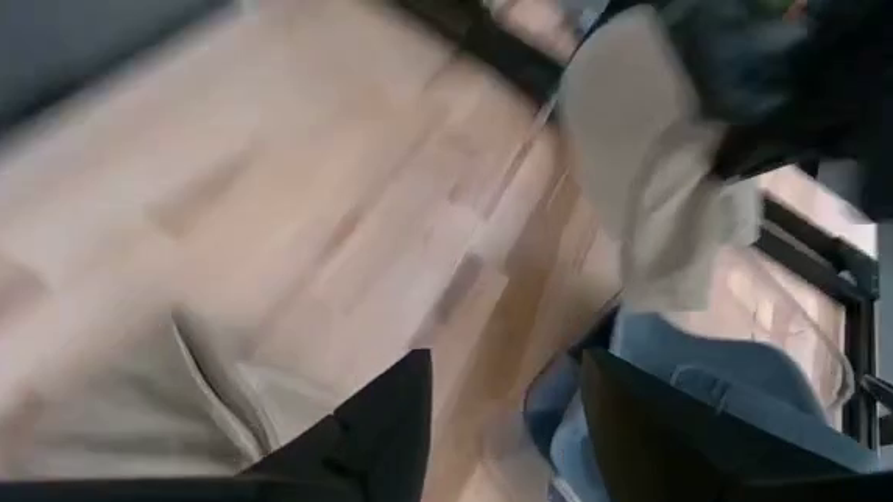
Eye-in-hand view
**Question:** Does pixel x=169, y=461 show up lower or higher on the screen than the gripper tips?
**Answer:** Lower.

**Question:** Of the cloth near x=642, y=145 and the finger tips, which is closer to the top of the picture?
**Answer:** The cloth near x=642, y=145.

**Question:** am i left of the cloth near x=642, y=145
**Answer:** Yes.

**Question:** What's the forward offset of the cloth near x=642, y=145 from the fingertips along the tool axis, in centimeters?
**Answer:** Approximately 20.6 cm.

